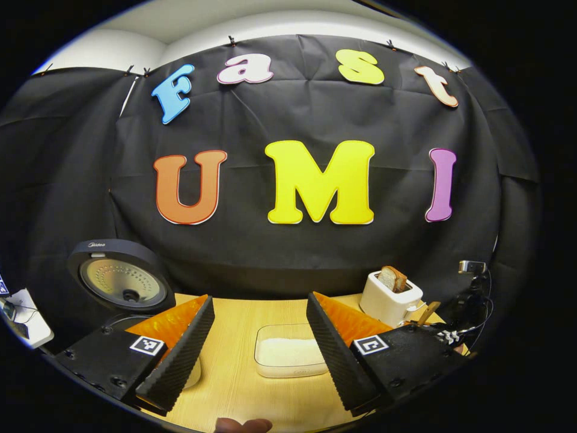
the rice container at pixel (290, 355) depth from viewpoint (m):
0.361
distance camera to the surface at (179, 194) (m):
0.617
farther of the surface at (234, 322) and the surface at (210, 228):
surface at (210, 228)
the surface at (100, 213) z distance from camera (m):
0.541
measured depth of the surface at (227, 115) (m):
0.571
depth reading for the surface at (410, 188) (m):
0.528
